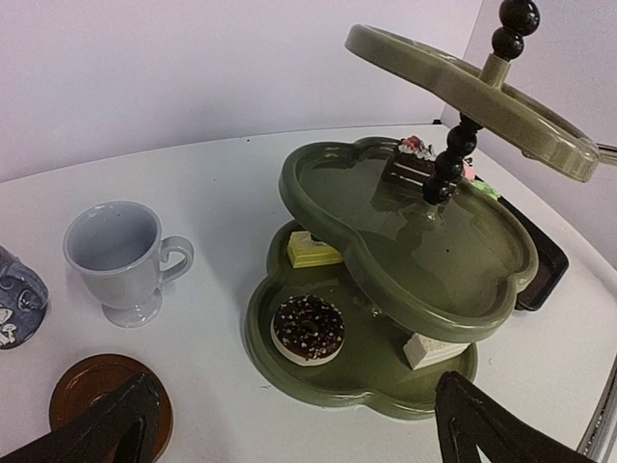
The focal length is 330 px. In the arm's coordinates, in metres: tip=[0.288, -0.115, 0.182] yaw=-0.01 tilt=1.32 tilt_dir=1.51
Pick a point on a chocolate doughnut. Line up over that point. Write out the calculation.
Chocolate doughnut: at (307, 328)
Where the gripper would land: below the image
Offset right in the image ≈ 0.034 m
Offset up in the image ≈ 0.123 m
Image right, in the arm's axes = (cos(yaw), sin(yaw)) = (cos(-0.01), sin(-0.01)) = (1.000, -0.010)
Image up, in the arm's axes = (-sin(yaw), cos(yaw)) = (0.010, 1.000)
Move = offset right × image right + offset up × image up = 0.034 × (1.000, -0.010) + 0.123 × (0.010, 1.000) = (0.035, 0.123) m
Target = tip + move = (0.288, -0.115) + (0.035, 0.123) = (0.323, 0.008) m
Length of the move = √(0.035² + 0.123²) = 0.128 m
Already lined up (within 0.02 m)? 0.128 ≥ 0.02, so no
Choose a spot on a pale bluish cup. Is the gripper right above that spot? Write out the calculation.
Pale bluish cup: at (117, 250)
Where the gripper would land: below the image
Offset right in the image ≈ -0.155 m
Offset up in the image ≈ 0.163 m
Image right, in the arm's axes = (cos(yaw), sin(yaw)) = (cos(-0.01), sin(-0.01)) = (1.000, -0.010)
Image up, in the arm's axes = (-sin(yaw), cos(yaw)) = (0.010, 1.000)
Move = offset right × image right + offset up × image up = -0.155 × (1.000, -0.010) + 0.163 × (0.010, 1.000) = (-0.153, 0.165) m
Target = tip + move = (0.288, -0.115) + (-0.153, 0.165) = (0.135, 0.050) m
Length of the move = √((-0.153)² + 0.165²) = 0.225 m
Lined up (within 0.02 m)? 0.225 ≥ 0.02, so no
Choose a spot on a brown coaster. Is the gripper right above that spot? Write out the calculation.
Brown coaster: at (97, 375)
Where the gripper would land: below the image
Offset right in the image ≈ -0.146 m
Offset up in the image ≈ 0.053 m
Image right, in the arm's axes = (cos(yaw), sin(yaw)) = (cos(-0.01), sin(-0.01)) = (1.000, -0.010)
Image up, in the arm's axes = (-sin(yaw), cos(yaw)) = (0.010, 1.000)
Move = offset right × image right + offset up × image up = -0.146 × (1.000, -0.010) + 0.053 × (0.010, 1.000) = (-0.145, 0.054) m
Target = tip + move = (0.288, -0.115) + (-0.145, 0.054) = (0.143, -0.061) m
Length of the move = √((-0.145)² + 0.054²) = 0.155 m
Lined up (within 0.02 m)? 0.155 ≥ 0.02, so no
